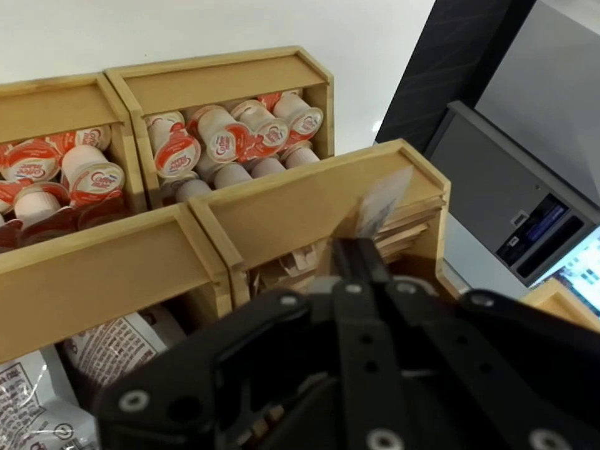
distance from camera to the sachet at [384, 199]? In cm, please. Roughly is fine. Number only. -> 17
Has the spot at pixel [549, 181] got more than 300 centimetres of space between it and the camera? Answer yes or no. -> no
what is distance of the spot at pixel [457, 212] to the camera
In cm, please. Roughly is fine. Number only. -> 259
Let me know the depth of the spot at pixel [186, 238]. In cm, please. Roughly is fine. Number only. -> 23
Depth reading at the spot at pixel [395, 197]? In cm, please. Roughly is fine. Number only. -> 17
